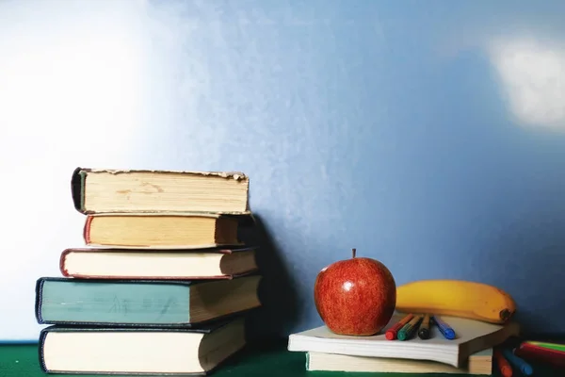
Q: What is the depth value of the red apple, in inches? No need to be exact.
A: 35 inches
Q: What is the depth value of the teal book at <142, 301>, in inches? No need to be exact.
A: 34 inches
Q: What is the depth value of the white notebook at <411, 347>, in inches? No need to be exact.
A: 33 inches
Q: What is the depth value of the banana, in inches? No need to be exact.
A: 39 inches
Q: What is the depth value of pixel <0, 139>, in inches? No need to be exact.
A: 43 inches
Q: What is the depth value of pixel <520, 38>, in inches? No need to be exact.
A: 43 inches
